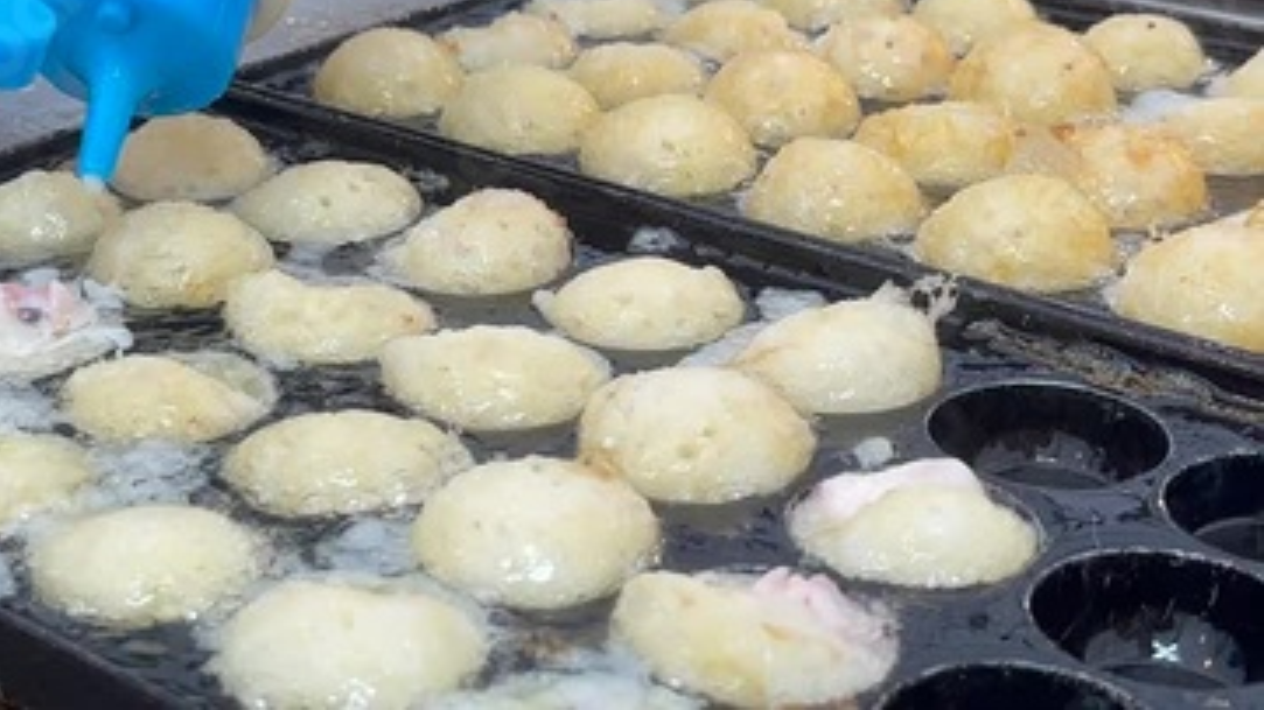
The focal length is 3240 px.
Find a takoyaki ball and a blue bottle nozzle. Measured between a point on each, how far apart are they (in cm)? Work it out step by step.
Takoyaki ball: pixel (915, 529), depth ≈ 54.5 cm
Blue bottle nozzle: pixel (117, 12), depth ≈ 59.0 cm
Offset across the image ≈ 16.5 cm
Depth offset = 59.0 - 54.5 = 4.5 cm
Straight-line distance = sqrt(offset across the image^2 + depth offset^2) = sqrt(16.5^2 + 4.5^2) = 17.1 cm
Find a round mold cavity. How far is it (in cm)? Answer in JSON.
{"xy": [1048, 435], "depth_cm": 59.9}
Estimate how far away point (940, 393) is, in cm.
60.0
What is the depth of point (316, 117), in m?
0.734
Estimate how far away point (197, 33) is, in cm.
59.7
